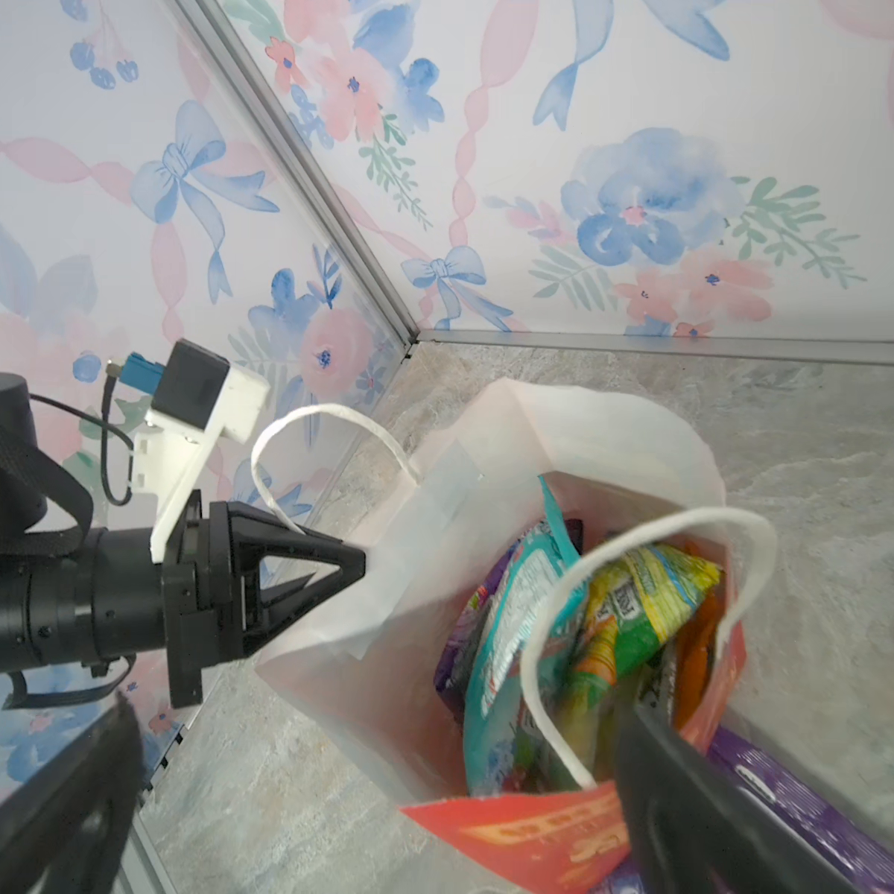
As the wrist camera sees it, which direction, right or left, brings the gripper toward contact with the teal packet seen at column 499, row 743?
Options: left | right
right
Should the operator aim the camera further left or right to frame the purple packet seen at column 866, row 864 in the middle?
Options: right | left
right
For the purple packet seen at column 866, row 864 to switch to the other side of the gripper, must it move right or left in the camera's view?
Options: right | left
left
